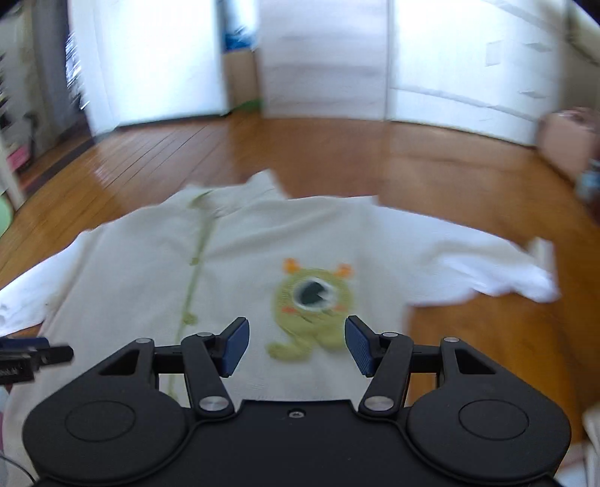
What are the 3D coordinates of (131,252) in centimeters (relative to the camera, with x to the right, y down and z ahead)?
(-25.4, -1.0, 38.6)

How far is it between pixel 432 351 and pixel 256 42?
3.385ft

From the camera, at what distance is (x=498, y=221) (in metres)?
0.41

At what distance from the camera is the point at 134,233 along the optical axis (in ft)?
1.38

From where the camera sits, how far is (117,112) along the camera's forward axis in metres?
1.06

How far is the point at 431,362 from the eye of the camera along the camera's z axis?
0.254ft

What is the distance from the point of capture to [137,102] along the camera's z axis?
3.301 ft

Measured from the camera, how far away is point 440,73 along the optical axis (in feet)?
2.21

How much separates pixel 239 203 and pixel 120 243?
8.59 inches

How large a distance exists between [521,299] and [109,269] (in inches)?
23.66

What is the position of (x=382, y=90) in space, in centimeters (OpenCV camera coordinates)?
(29.7, -56.1, 76.7)

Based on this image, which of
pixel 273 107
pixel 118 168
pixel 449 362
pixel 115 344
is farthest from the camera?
pixel 273 107

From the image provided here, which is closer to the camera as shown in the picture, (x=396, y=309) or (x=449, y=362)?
(x=449, y=362)

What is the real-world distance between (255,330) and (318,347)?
0.07 m

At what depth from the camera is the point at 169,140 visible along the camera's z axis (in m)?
0.81

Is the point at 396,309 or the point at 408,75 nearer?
the point at 396,309

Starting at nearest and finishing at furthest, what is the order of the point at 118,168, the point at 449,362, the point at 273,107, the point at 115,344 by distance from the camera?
the point at 449,362 < the point at 115,344 < the point at 118,168 < the point at 273,107

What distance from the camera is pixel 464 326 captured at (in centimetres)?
26.8

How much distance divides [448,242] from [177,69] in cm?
114.9

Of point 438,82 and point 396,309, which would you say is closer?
point 396,309

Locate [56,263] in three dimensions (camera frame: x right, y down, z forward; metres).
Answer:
(-0.441, 0.009, 0.379)

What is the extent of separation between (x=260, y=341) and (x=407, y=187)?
40.3 centimetres

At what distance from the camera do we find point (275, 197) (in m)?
0.45
